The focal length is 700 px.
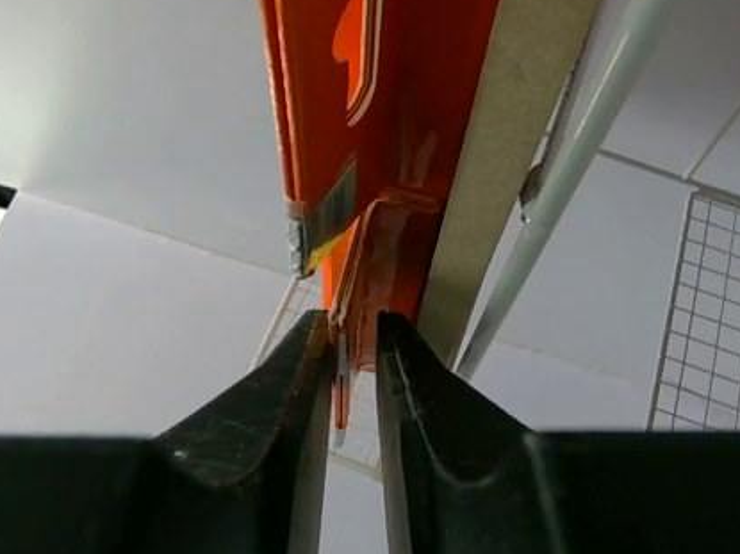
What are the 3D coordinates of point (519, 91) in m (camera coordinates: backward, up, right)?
(-0.072, 0.019, 0.016)

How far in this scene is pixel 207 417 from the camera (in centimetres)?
8.9

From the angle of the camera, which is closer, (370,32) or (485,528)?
(485,528)

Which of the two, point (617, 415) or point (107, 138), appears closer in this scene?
point (107, 138)

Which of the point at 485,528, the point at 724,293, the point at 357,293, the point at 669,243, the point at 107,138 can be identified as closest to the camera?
the point at 485,528

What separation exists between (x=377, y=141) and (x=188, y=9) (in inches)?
13.69

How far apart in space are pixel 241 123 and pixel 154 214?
0.893 feet

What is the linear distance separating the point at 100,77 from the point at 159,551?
20.75 inches

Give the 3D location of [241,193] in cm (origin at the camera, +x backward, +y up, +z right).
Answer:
(-62.5, 7.6, -11.5)

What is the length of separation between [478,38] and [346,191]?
0.029 metres

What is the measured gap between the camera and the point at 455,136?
0.103 m

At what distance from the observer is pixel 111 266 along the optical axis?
79.9 cm

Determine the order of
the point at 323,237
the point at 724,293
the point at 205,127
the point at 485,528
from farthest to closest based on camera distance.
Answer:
the point at 205,127
the point at 724,293
the point at 323,237
the point at 485,528

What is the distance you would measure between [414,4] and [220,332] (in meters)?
0.712

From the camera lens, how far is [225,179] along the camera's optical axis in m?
0.607

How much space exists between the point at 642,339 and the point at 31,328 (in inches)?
24.92

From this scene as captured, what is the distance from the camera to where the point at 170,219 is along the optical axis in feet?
2.444

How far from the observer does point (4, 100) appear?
596 millimetres

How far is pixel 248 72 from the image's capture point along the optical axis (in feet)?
1.463

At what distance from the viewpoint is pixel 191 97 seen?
0.497 m

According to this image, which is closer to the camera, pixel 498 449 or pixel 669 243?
pixel 498 449

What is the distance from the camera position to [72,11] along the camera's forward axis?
439 mm

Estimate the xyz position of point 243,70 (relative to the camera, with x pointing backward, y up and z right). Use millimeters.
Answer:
(-446, 134, -82)
